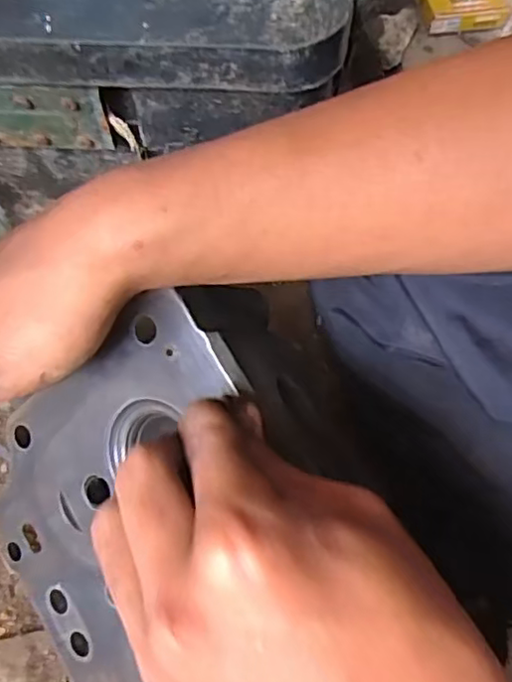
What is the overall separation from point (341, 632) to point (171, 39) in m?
0.243

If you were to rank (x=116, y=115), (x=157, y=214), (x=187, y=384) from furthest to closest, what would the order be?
1. (x=116, y=115)
2. (x=187, y=384)
3. (x=157, y=214)

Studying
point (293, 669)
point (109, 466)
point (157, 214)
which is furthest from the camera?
point (109, 466)

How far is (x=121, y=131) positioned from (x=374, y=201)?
0.608 ft

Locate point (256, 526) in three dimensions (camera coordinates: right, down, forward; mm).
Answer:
(0, 47, 162)

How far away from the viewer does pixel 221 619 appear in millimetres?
156

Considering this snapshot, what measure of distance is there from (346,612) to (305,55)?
23.0cm

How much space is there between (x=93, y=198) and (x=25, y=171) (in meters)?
0.230

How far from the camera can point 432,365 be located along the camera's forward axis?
289 mm

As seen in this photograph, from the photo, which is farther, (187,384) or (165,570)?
(187,384)

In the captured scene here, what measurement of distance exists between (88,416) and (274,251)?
0.120m

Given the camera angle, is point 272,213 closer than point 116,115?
Yes

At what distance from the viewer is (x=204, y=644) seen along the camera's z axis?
157 mm

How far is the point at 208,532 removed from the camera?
162 mm

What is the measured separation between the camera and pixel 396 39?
0.528 metres

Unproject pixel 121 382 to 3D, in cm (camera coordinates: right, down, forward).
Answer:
(-5.8, 1.8, 27.3)

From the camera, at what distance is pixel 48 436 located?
301 mm

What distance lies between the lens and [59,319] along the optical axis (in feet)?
0.730

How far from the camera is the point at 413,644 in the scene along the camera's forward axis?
0.159 meters

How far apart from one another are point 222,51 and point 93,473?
0.199 meters

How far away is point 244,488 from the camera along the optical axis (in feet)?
0.572

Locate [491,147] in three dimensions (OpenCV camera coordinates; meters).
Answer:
(0.078, -0.065, 0.212)

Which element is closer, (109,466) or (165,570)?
(165,570)
